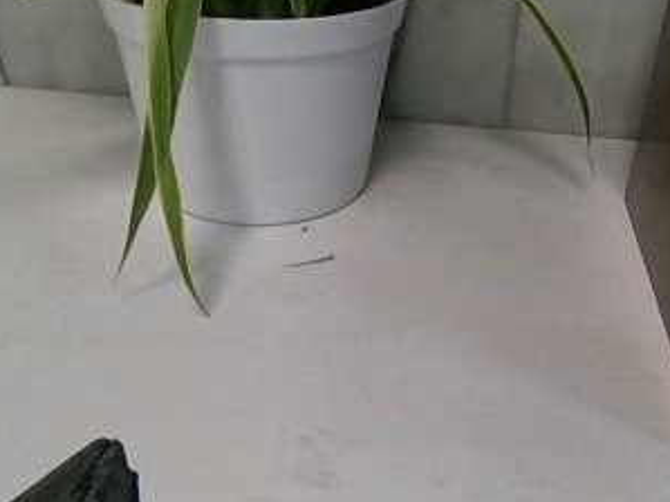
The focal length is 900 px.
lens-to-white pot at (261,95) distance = 49.5 cm
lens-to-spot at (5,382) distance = 42.4 cm
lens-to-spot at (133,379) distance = 42.5 cm
